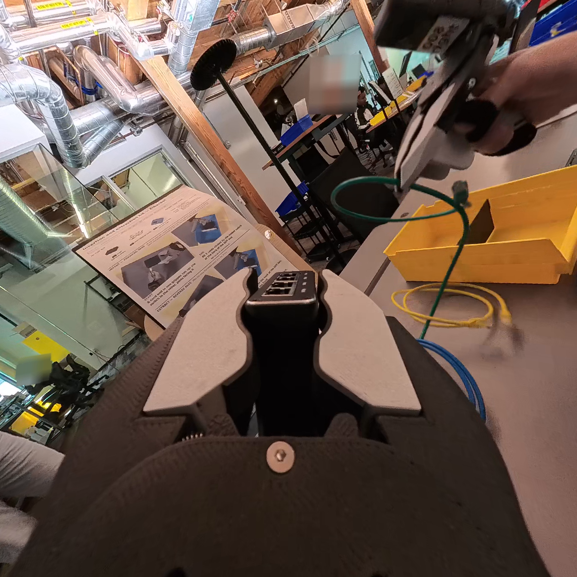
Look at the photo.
How far does the point at 26,244 lie from the point of view of this shot (meters)? A rough figure will do.
4.6
How far does the point at 220,32 lie from the point of view of this shot (meters)? A rough figure will do.
4.1
How far does the point at 419,55 lie from the point of view of this shot (meters)? A rough figure will do.
4.6
